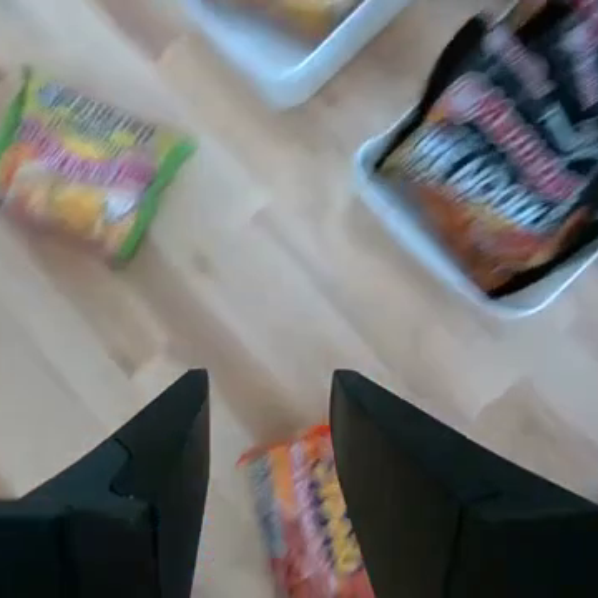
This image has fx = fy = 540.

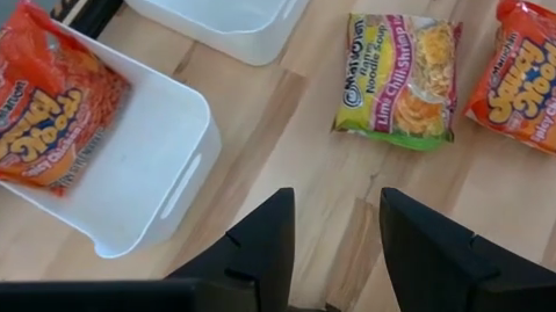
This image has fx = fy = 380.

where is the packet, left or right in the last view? left
